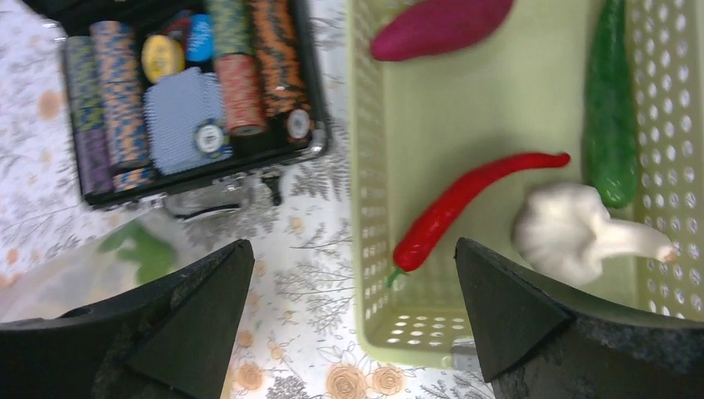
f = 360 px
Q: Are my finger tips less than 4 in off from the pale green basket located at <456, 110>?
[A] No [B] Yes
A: [A] No
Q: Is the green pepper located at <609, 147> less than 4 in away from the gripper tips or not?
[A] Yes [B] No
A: [B] No
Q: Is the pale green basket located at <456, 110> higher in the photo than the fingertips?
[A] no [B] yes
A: [B] yes
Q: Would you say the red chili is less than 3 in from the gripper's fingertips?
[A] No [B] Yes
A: [A] No
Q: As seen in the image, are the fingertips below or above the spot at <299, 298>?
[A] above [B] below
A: [A] above
